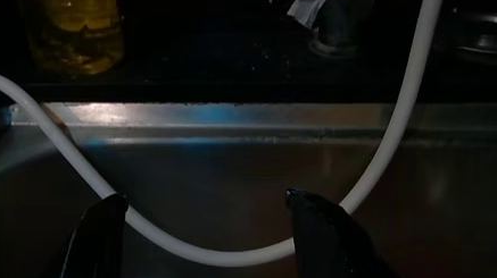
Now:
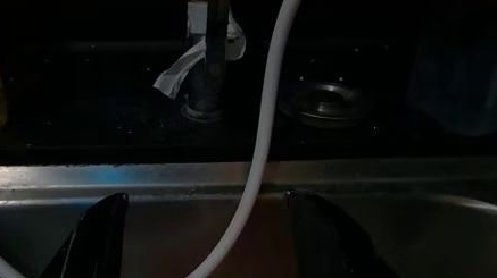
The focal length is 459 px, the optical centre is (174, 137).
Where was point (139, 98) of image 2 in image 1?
[259, 33]
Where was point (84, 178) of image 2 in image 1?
[203, 117]
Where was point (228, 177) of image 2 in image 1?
[364, 120]
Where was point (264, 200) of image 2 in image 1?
[407, 147]
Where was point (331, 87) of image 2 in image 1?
[496, 19]
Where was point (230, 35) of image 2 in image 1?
out of view
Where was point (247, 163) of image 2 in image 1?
[388, 105]
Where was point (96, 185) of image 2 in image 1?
[214, 125]
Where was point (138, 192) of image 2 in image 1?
[260, 133]
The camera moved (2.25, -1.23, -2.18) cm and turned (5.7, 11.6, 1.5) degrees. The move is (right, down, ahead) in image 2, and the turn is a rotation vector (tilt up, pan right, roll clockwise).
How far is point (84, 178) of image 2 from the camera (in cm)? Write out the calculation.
Same point in image 1: (203, 117)
Lens distortion: small
With the camera's turn undone = (203, 117) rotated by (-5.7, -11.6, -1.5) degrees = (110, 163)
Parallax in x = 110 − 84 = 26 px
Pixels from centre = 110 − 174 = -64 px
Depth = (focal length × move right − pixels from centre × move ahead) / parallax = (459 × 2.25 − (-64) × (-2.18)) / 26 = (1032.75 − 139.52) / 26 = 893.23 / 26 = 34.4 cm
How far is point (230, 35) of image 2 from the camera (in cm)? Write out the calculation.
Same point in image 1: out of view, so can't triangulate
Estimated depth ≈ 31.2 cm
